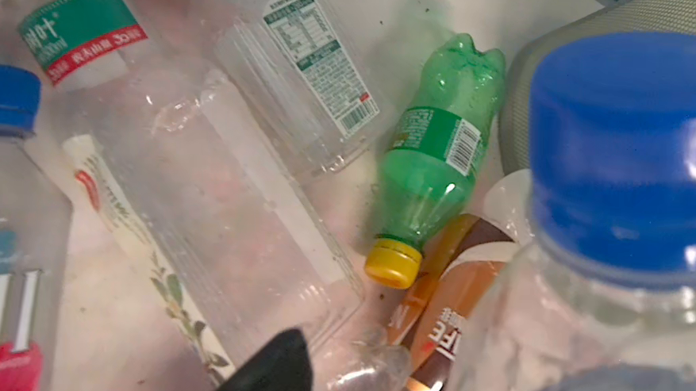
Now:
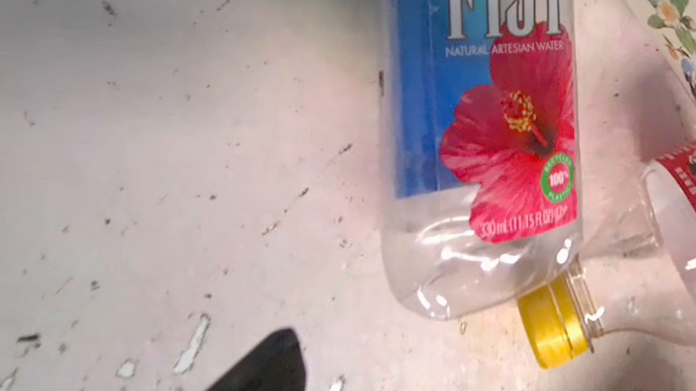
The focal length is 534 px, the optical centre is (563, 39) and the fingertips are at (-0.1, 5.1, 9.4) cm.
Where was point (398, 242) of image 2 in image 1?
out of view
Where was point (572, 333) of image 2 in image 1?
out of view
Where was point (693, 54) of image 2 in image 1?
[195, 339]
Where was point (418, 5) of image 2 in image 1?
out of view
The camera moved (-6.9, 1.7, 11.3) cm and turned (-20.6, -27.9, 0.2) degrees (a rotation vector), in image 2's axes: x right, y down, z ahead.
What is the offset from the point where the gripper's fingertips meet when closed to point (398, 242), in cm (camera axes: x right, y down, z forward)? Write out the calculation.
In image 1: out of view, so can't triangulate
Depth by eye ≈ 14.0 cm
Right of the camera ≈ -4.3 cm
Down from the camera ≈ 4.9 cm
From the fingertips = (right, down, depth) − fingertips = (-4.3, 4.9, 14.0) − (-0.1, 5.1, 9.4) = (-4.2, -0.2, 4.6) cm
Between the fingers? no
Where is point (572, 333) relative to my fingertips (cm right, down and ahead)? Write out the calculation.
In image 1: out of view, so can't triangulate
Depth by eye ≈ 17.4 cm
Right of the camera ≈ 0.3 cm
Down from the camera ≈ 8.9 cm
From the fingertips = (right, down, depth) − fingertips = (0.3, 8.9, 17.4) − (-0.1, 5.1, 9.4) = (0.4, 3.8, 8.0) cm
Between the fingers? no
